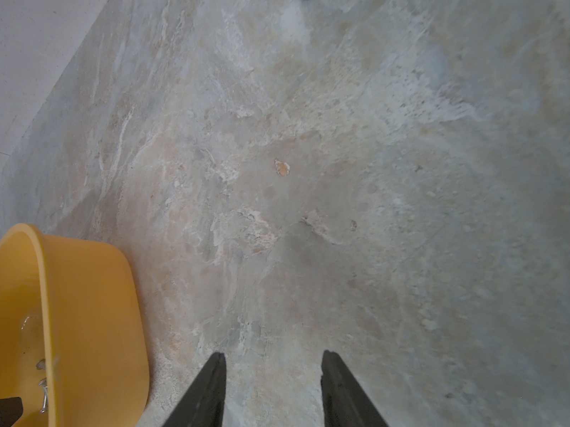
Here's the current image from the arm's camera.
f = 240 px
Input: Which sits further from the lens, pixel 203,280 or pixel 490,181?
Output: pixel 203,280
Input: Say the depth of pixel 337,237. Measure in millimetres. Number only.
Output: 131
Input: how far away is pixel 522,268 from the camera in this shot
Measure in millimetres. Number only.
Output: 98
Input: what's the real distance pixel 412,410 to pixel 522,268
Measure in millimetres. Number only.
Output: 72
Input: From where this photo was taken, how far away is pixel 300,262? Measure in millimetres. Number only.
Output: 137
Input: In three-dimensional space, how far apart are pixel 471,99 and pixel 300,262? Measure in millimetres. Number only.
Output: 107
